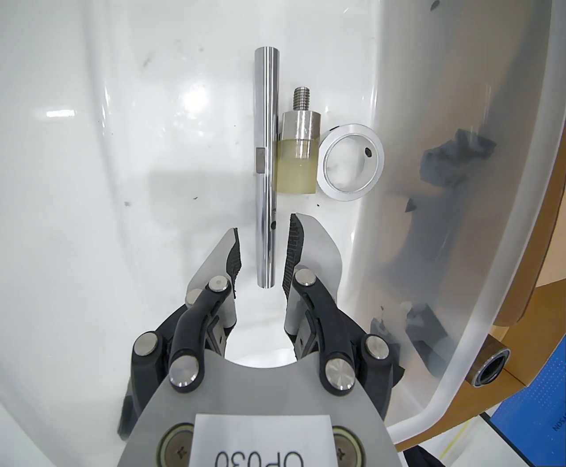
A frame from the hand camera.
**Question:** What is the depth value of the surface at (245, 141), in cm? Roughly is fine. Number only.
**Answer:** 14

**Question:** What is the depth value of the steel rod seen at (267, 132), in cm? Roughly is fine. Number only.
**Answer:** 13

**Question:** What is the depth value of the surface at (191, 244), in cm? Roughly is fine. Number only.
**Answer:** 15

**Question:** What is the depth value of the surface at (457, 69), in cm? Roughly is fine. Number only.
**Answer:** 10

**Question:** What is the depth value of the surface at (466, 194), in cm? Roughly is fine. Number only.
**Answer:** 10

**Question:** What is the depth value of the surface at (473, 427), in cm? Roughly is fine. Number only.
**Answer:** 206

